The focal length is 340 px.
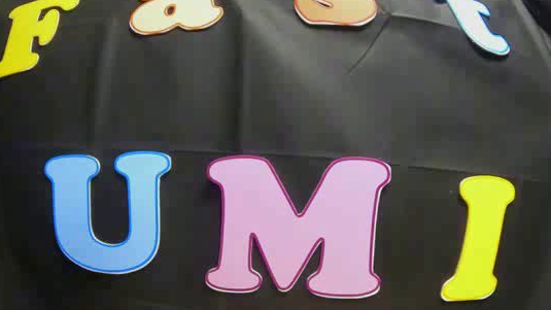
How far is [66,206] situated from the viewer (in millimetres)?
615

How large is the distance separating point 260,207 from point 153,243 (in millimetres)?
236

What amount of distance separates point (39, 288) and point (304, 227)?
670 millimetres

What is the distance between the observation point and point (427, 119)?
2.110ft

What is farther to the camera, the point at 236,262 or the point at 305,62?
the point at 305,62

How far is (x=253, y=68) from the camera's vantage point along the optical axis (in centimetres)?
67.5

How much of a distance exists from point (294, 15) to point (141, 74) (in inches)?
15.09

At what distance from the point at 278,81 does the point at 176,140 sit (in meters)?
0.251

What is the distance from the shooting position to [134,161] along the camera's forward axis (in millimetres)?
635

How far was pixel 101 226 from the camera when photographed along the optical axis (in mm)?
617

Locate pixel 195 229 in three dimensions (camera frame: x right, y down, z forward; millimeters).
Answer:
(-157, 166, 617)

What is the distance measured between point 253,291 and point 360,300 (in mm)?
222

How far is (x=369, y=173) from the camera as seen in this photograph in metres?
0.618

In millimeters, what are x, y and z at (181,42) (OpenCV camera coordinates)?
(-195, -300, 697)

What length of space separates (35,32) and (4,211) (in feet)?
1.911

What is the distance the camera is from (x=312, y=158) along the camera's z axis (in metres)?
0.630

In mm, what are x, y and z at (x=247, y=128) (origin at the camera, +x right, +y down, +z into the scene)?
(-53, -60, 647)

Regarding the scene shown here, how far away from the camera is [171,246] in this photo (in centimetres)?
61.3

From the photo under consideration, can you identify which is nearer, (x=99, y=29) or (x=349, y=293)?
(x=349, y=293)

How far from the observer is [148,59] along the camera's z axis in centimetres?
69.3

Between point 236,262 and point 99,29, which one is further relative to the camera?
point 99,29
